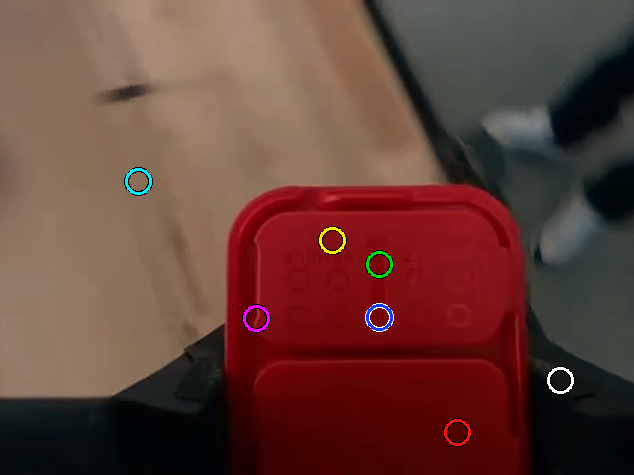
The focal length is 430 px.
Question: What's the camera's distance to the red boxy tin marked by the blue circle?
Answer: From the viewpoint of this photo, the red boxy tin marked by the blue circle is 0.068 m away.

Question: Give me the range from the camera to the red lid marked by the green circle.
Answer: The estimated depth of the red lid marked by the green circle from the camera is 0.069 m.

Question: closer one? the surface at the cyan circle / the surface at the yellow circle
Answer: In the depth comparison of the surface at the cyan circle and the surface at the yellow circle, the closer one is the surface at the yellow circle.

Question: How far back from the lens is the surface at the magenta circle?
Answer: The surface at the magenta circle is at a depth of 0.069 m.

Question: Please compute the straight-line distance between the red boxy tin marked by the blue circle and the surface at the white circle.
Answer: Measured in 3D, the distance from the red boxy tin marked by the blue circle to the surface at the white circle is 0.028 m.

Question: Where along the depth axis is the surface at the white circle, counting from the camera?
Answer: From where the picture was taken, the surface at the white circle is about 0.062 m away.

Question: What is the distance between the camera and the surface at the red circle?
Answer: Seen from the camera, the surface at the red circle lies at a depth of 0.065 m.

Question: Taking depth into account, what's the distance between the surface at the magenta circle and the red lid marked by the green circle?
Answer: Measured point to point, the surface at the magenta circle and the red lid marked by the green circle are 0.022 m apart.

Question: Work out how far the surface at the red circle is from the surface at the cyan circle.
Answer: In the real scene, the surface at the red circle and the surface at the cyan circle are separated by 0.347 m, point to point.

